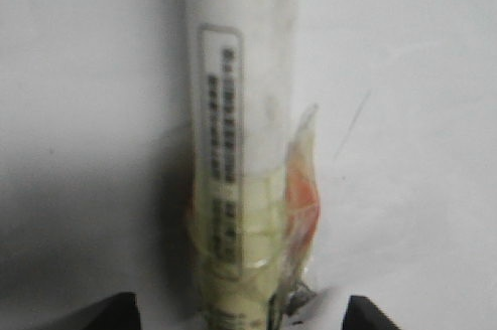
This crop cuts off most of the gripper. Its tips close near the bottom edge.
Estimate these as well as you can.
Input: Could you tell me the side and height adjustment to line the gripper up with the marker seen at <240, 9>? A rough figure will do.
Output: Left: 0.00 m, up: 0.07 m.
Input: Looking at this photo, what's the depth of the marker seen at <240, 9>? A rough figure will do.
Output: Around 0.06 m.
